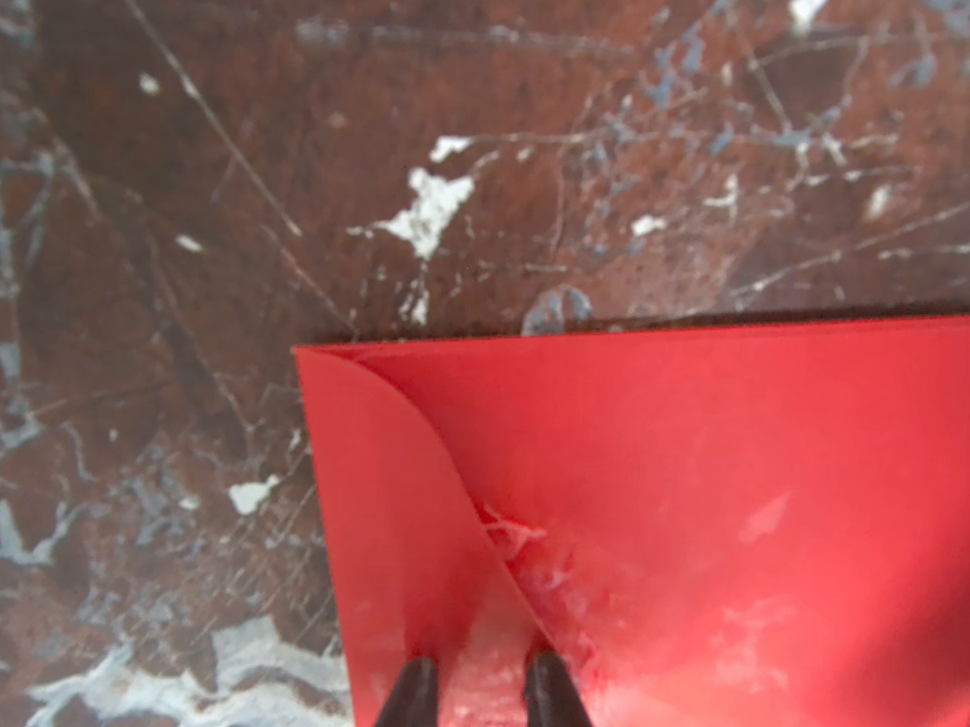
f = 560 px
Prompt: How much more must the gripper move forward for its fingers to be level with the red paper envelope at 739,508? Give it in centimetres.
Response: For the fingertips to be even with the red paper envelope at 739,508, the arm must advance 0.6 cm.

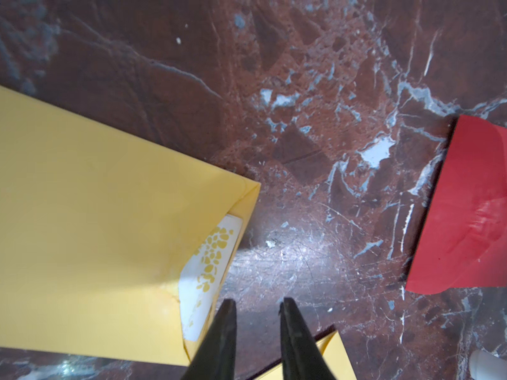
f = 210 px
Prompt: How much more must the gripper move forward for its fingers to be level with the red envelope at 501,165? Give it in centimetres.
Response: For the fingertips to be even with the red envelope at 501,165, the arm must advance 4.7 cm.

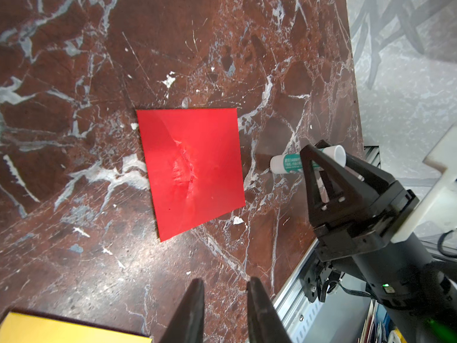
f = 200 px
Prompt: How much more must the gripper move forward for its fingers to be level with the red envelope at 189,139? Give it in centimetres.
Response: For the fingertips to be even with the red envelope at 189,139, the arm must advance 12.5 cm.

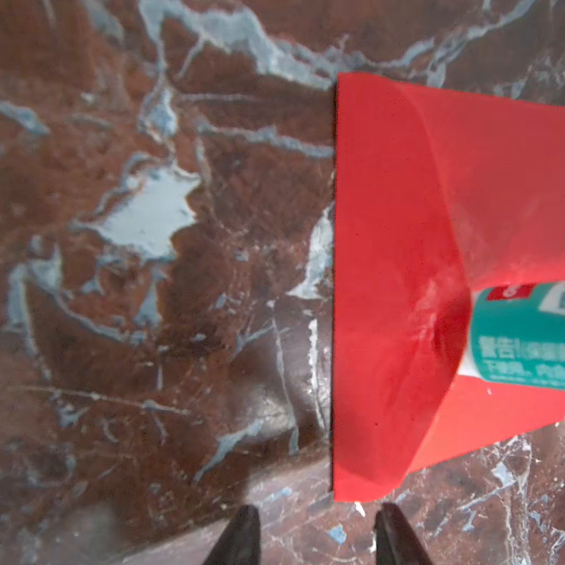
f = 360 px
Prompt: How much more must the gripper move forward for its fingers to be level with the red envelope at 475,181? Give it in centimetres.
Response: For the fingertips to be even with the red envelope at 475,181, the arm must advance 4.8 cm.

